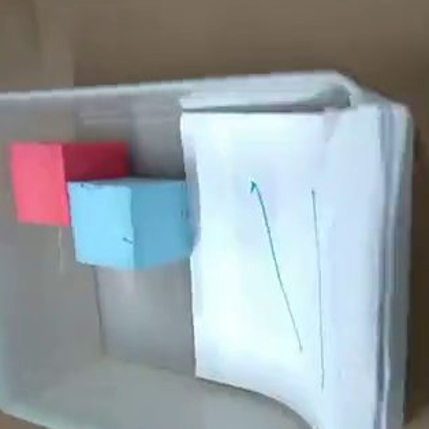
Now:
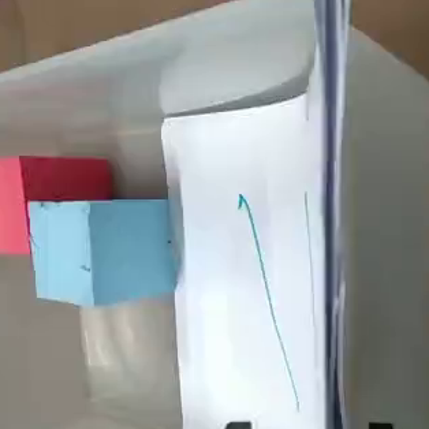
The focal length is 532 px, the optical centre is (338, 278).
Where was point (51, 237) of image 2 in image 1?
[93, 213]
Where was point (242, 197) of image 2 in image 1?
[254, 184]
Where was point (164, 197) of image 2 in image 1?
[182, 179]
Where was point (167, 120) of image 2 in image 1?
[185, 115]
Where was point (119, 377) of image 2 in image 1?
[134, 326]
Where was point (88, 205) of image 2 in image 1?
[128, 189]
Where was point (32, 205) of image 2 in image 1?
[71, 185]
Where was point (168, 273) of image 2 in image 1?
[186, 242]
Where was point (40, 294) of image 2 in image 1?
[78, 259]
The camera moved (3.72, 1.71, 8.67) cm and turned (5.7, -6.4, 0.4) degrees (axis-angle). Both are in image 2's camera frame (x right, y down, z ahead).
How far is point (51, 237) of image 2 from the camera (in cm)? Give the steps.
Match in image 1: (93, 213)
Lens distortion: small
Without the rotation = (93, 213) rotated by (-5.7, 6.4, -0.4) degrees = (163, 269)
Disparity in x = 163 - 51 = 112 px
Pixels from centre = 163 - 338 = -175 px
Depth = (focal length * move right - pixels from centre * move ahead) / disparity = (532 * 3.72 - (-175) * 8.67) / 112 = (1979.04 - (-1517.25)) / 112 = 3496.29 / 112 = 31.2 cm
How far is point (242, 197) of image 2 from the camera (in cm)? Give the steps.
Match in image 1: (254, 184)
Lens distortion: small
Without the rotation = (254, 184) rotated by (-5.7, 6.4, -0.4) degrees = (314, 239)
Disparity in x = 314 - 242 = 72 px
Pixels from centre = 314 - 338 = -24 px
Depth = (focal length * move right - pixels from centre * move ahead) / disparity = (532 * 3.72 - (-24) * 8.67) / 72 = (1979.04 - (-208.08)) / 72 = 2187.12 / 72 = 30.4 cm
